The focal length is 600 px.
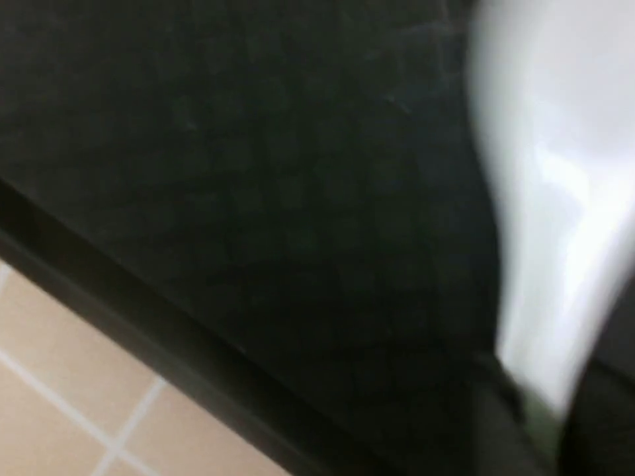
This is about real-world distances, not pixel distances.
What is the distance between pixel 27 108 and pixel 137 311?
0.060 meters

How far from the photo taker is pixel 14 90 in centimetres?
15.5

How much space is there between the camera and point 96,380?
0.162 meters

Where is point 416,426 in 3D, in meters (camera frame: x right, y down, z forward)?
(0.024, 0.047, 0.149)

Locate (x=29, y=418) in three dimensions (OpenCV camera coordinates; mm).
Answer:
(-81, 51, 167)

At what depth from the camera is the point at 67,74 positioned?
0.153m

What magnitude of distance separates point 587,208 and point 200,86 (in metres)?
0.096

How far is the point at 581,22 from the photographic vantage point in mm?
136

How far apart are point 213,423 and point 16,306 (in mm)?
63

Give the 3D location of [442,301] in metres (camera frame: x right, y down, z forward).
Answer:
(0.030, 0.015, 0.145)

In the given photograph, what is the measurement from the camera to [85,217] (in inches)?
6.15

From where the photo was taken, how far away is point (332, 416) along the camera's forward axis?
0.497 feet

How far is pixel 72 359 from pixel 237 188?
67 mm

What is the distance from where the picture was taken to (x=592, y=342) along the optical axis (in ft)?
0.466

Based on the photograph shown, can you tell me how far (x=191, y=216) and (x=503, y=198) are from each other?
0.076 meters

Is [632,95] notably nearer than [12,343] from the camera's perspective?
Yes

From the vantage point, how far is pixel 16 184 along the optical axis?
158mm

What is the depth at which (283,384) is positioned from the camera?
153mm

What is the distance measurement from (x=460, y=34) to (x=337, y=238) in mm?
54
